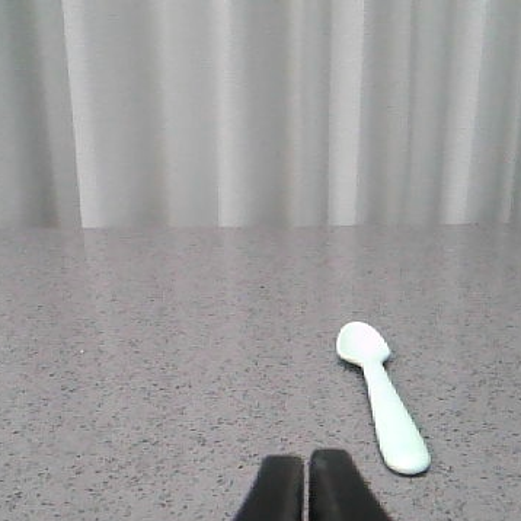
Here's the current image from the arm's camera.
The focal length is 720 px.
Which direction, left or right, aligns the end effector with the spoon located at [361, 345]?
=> right
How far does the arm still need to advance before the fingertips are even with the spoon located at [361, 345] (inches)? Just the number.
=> 12.2
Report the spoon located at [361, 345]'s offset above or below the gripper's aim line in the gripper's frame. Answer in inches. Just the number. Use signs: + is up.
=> -4.3
